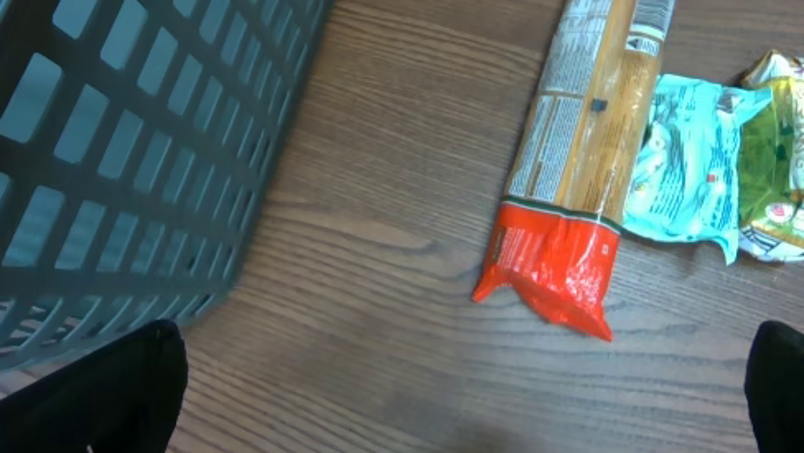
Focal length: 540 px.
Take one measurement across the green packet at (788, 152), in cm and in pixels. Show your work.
Actual size ≈ 13.1 cm
Opposite edges: (781, 260), (795, 58)
Size in pixels = √((795 - 781)² + (260 - 58)²) = 202 px
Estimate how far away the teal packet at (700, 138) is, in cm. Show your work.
Actual size ≈ 10.9 cm
Opposite edges: (677, 241), (713, 83)
Size in pixels = √((713 - 677)² + (241 - 83)²) = 162 px
Depth = focal length · actual size / size in pixels = 540 · 10.9 / 162 = 36.3 cm
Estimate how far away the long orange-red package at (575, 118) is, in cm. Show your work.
Actual size ≈ 7.4 cm
Opposite edges: (531, 109), (642, 133)
Size in pixels = √((642 - 531)² + (133 - 109)²) = 114 px
Depth = focal length · actual size / size in pixels = 540 · 7.4 / 114 = 35.1 cm
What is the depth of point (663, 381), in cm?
33.8
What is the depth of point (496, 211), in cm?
37.5
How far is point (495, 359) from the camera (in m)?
0.347
